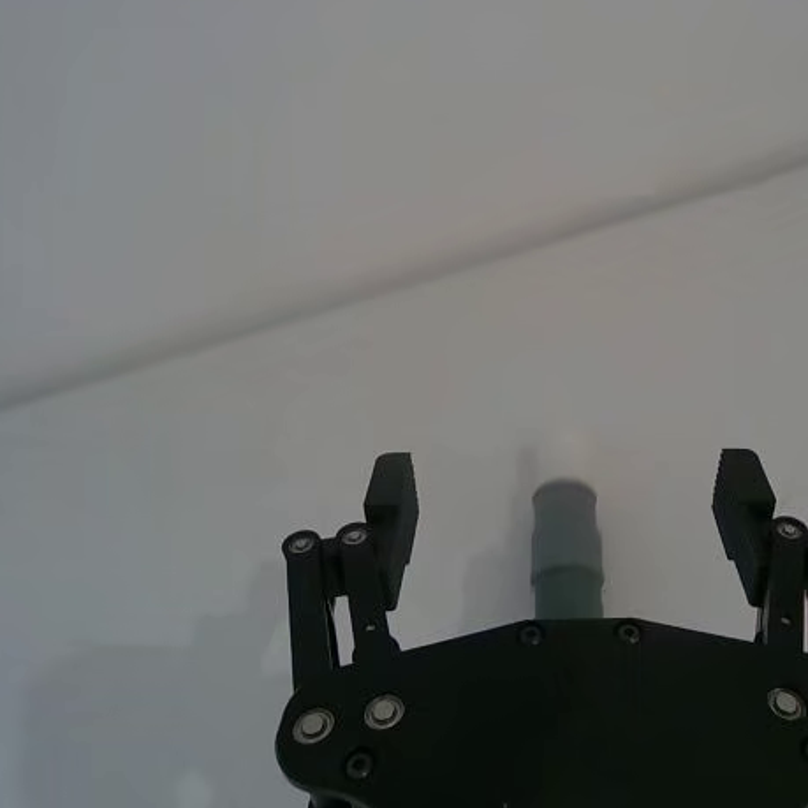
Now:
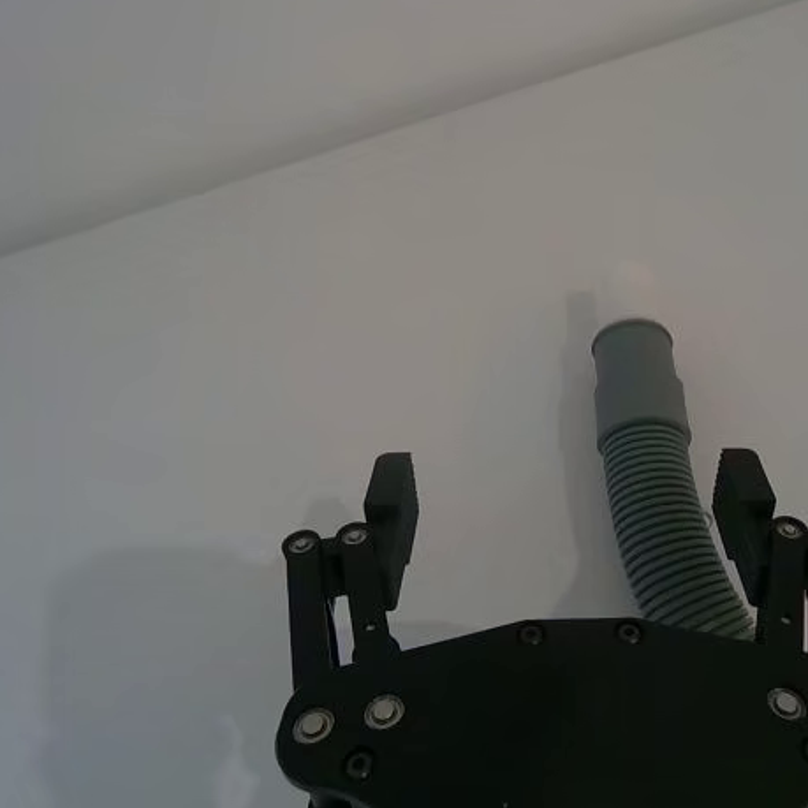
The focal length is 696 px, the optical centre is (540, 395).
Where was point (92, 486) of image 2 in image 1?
[115, 604]
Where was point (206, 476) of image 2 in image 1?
[213, 597]
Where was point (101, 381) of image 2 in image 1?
[127, 509]
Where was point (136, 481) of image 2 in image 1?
[152, 600]
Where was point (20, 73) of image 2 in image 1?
[82, 255]
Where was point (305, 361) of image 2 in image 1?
[301, 497]
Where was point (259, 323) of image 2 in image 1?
[264, 461]
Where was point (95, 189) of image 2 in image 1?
[131, 338]
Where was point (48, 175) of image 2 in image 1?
[93, 328]
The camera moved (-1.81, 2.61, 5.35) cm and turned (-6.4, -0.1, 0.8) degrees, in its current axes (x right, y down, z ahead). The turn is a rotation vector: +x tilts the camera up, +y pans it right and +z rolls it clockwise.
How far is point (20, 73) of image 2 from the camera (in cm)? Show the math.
Match in image 1: (82, 255)
Lens distortion: small
Corrected for the turn = (82, 255) rotated by (6.4, 0.1, -0.8) degrees = (68, 179)
Parallax in y = 179 - 73 = 106 px
Pixels from centre = 179 - 395 = -216 px
Depth = (focal length · move down - pixels from centre · move ahead) / parallax = (696 · 2.61 - (-216) · 5.35) / 106 = (1816.56 - (-1155.6)) / 106 = 2972.16 / 106 = 28.0 cm
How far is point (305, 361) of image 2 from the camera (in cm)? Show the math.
Match in image 1: (301, 497)
Lens distortion: small
Corrected for the turn = (301, 497) rotated by (6.4, 0.1, -0.8) degrees = (306, 422)
Parallax in y = 422 - 361 = 61 px
Pixels from centre = 422 - 395 = 27 px
Depth = (focal length · move down - pixels from centre · move ahead) / parallax = (696 · 2.61 - 27 · 5.35) / 61 = (1816.56 - 144.45) / 61 = 1672.11 / 61 = 27.4 cm
